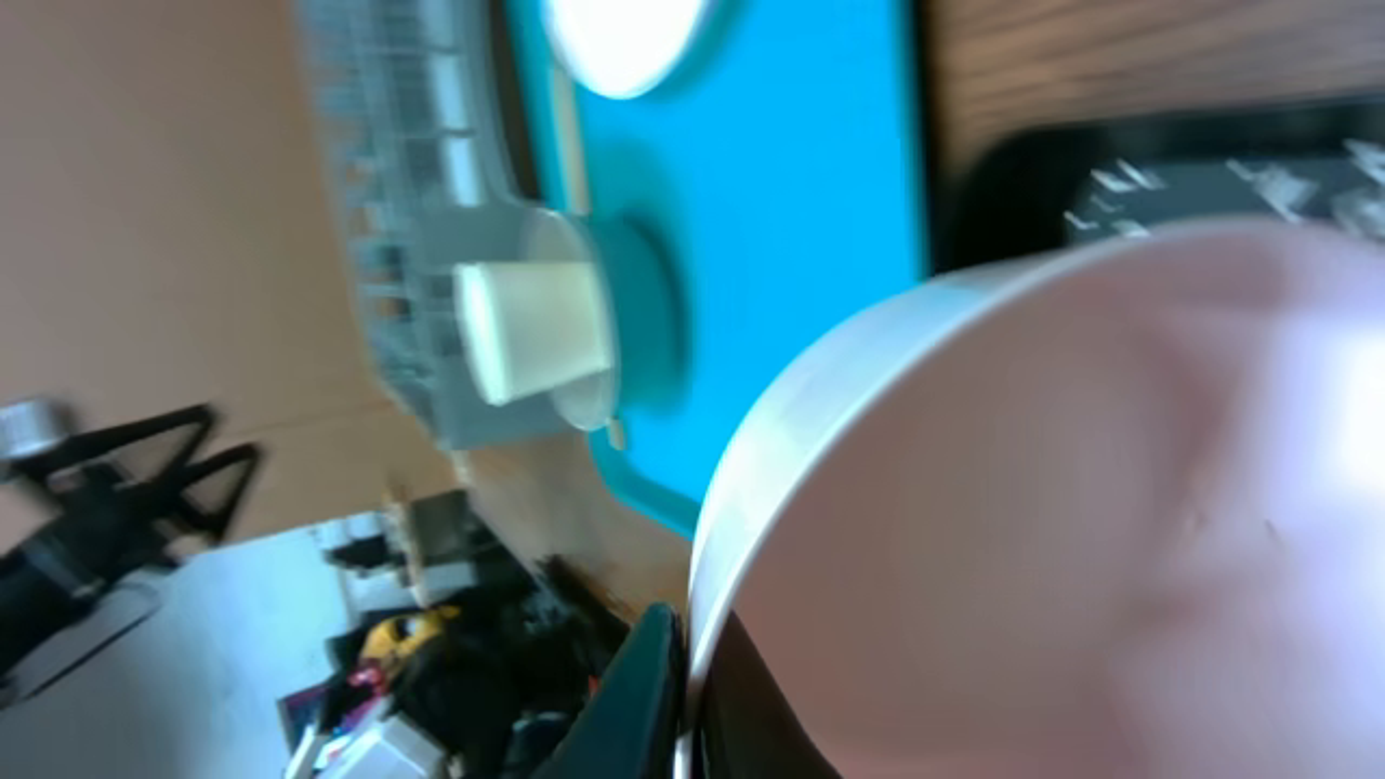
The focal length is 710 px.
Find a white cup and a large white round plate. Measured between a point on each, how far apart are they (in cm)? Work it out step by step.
White cup: at (531, 304), depth ≈ 35.5 cm
Large white round plate: at (622, 40), depth ≈ 33.3 cm
Offset across the image ≈ 13.2 cm
Depth offset = 35.5 - 33.3 = 2.2 cm
Total distance = √(offset across the image² + depth offset²) = √(13.2² + 2.2²) = 13.4 cm
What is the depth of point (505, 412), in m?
0.506
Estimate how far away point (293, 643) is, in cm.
255.2
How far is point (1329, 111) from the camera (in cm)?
13.0
